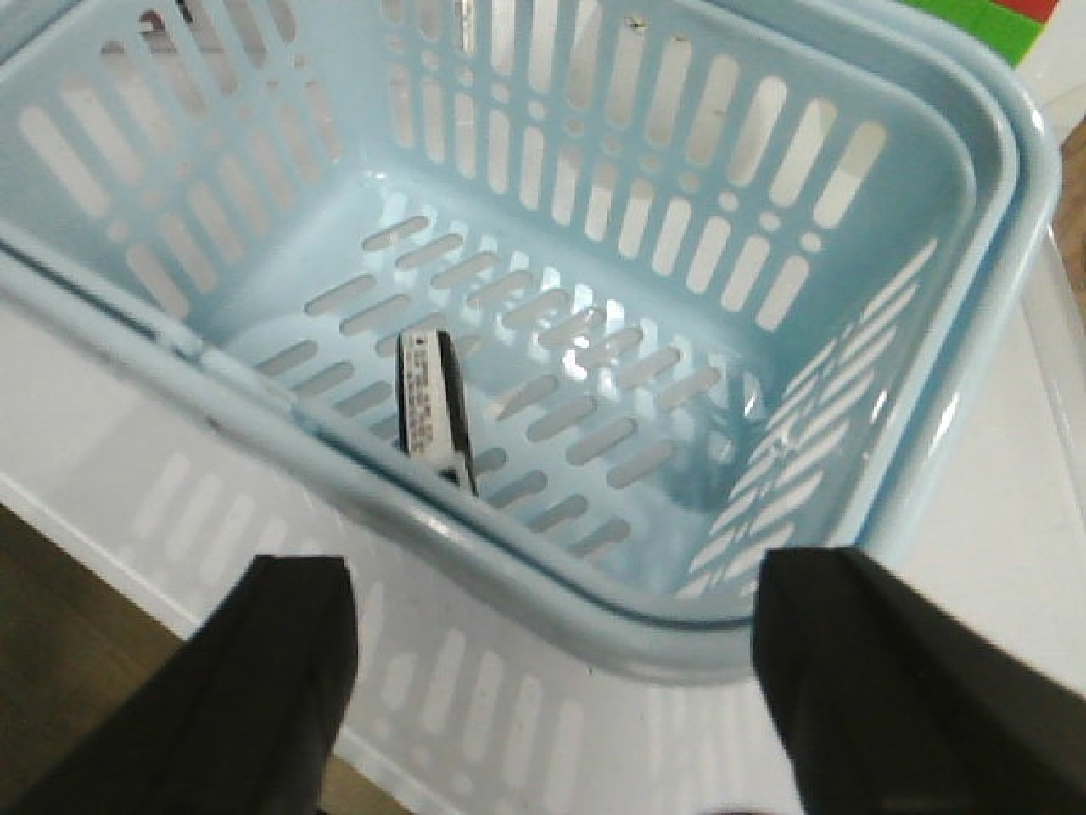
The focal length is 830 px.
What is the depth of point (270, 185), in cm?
40.0
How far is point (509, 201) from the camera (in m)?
0.43
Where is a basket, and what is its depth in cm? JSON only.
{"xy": [718, 238], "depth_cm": 39.3}
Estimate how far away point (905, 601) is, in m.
0.09
